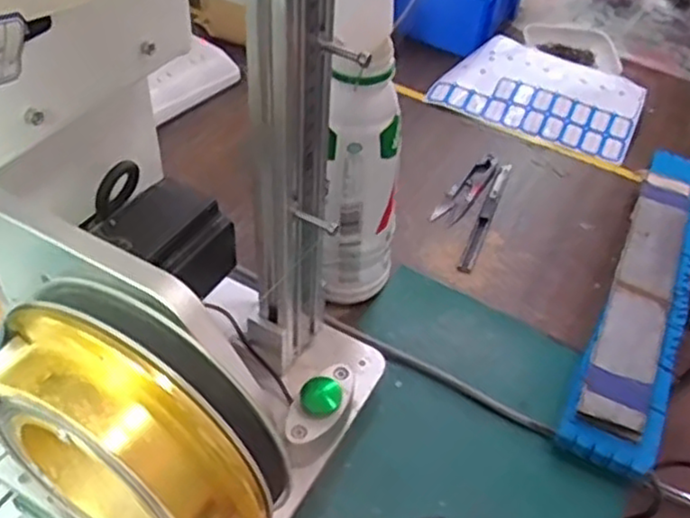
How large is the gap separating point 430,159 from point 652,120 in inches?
9.79

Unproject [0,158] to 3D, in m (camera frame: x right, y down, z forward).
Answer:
(-0.141, -0.041, 0.297)

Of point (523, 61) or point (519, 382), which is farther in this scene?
point (523, 61)

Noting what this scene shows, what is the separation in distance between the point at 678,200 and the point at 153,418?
1.645ft

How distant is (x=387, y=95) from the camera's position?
41.6cm

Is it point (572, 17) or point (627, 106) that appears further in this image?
point (572, 17)

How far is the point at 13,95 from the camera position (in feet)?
0.95

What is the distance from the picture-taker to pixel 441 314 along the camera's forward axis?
0.51 metres

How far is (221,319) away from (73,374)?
0.744 feet

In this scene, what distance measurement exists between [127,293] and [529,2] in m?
0.73

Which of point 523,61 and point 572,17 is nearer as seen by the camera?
point 523,61

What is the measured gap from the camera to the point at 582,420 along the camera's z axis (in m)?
0.44

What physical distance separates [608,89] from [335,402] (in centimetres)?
46.0

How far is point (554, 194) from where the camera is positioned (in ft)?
2.01

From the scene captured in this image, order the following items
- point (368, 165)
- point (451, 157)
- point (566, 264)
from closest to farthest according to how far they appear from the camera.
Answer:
point (368, 165), point (566, 264), point (451, 157)

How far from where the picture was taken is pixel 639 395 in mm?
448

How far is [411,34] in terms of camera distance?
0.76 metres

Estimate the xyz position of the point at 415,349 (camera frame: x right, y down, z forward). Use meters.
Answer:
(0.049, 0.063, 0.492)

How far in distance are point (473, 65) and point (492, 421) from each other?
0.40 meters

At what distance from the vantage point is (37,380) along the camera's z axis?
0.757 feet

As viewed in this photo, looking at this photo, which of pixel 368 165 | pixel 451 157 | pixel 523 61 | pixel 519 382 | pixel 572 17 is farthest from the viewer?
pixel 572 17

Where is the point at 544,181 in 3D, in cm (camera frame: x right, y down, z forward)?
(17.7, -6.8, 62.5)

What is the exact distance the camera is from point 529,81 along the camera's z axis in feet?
2.29
